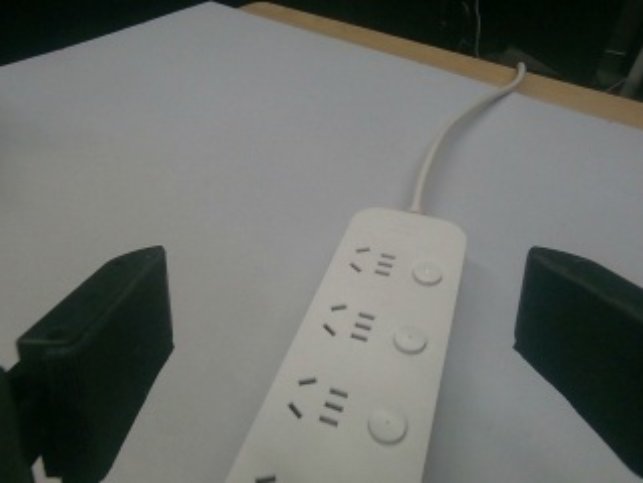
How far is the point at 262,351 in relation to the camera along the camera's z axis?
23.3 cm

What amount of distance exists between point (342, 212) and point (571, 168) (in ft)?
0.61

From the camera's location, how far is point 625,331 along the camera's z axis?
0.07 metres

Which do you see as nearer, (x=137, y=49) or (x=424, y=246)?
(x=424, y=246)

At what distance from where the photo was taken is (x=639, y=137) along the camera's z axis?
0.38 metres

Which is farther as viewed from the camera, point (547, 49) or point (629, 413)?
point (547, 49)

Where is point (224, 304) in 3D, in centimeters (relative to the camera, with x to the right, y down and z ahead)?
(-5.8, 3.7, 25.5)

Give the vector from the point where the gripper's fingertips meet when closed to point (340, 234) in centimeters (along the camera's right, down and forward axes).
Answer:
(1.1, -1.1, 18.4)

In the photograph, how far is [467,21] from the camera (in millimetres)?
1746

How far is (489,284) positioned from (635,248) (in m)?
0.10

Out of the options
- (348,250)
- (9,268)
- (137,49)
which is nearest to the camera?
(348,250)

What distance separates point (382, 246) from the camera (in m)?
0.24

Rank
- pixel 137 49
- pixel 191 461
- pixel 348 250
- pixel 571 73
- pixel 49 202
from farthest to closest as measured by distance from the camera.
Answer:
1. pixel 571 73
2. pixel 137 49
3. pixel 49 202
4. pixel 348 250
5. pixel 191 461

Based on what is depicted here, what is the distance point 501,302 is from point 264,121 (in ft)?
0.86

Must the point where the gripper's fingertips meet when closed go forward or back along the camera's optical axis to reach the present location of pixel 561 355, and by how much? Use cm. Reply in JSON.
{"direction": "back", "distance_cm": 2.5}

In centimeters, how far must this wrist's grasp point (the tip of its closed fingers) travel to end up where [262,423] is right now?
9.3

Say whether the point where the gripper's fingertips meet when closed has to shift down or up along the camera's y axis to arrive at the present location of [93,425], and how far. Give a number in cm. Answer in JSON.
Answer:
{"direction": "down", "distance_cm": 2.1}

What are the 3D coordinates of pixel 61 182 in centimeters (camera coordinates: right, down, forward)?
(-21.3, -4.9, 34.4)

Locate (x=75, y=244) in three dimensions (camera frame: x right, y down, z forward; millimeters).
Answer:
(-170, 2, 291)

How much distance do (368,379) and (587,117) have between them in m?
0.35

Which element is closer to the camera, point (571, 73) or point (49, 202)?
point (49, 202)

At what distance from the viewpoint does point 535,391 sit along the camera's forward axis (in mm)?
218

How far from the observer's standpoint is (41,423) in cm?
5.9

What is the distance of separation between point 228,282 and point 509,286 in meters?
0.17

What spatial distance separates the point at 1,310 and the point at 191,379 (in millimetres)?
134

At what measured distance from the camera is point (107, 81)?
1.585 ft

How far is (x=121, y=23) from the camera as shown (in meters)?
0.64
